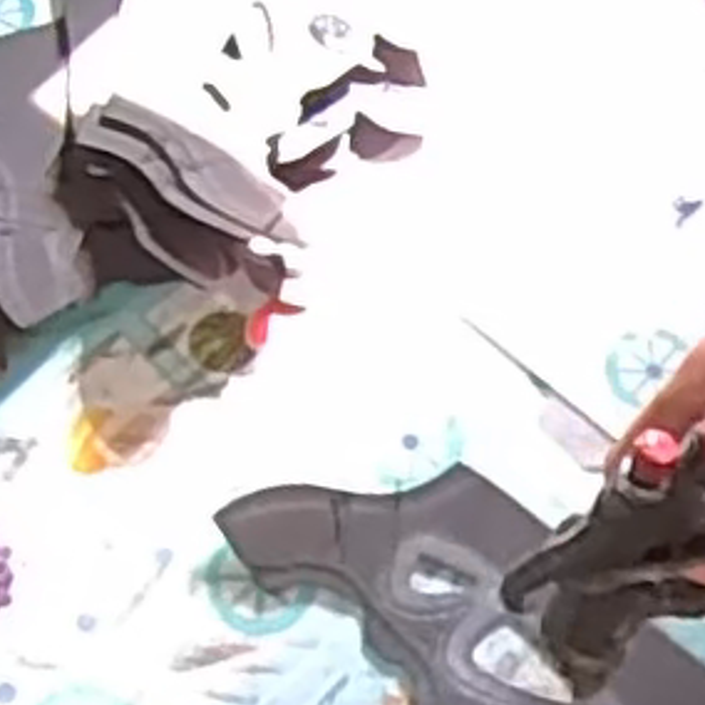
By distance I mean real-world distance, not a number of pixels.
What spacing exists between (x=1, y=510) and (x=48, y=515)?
1.8 cm

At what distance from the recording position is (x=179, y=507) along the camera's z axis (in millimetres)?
584

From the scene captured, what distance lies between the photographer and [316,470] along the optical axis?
59.5 cm

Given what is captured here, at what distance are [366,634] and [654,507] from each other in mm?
165

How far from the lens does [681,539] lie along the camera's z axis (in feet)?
1.473

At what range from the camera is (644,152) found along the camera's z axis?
0.679 m

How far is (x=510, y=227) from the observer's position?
0.651 meters

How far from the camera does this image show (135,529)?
581 millimetres

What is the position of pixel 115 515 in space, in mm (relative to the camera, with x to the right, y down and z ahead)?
(-90, 61, 583)

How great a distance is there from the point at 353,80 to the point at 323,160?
3.9 cm

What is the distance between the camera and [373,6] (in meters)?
0.676

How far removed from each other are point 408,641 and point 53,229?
216 millimetres

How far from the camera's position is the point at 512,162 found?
665 mm

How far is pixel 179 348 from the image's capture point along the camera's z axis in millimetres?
618

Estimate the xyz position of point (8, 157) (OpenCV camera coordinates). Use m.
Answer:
(-0.144, -0.082, 0.630)

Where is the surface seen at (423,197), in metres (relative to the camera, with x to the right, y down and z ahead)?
(0.031, -0.068, 0.655)
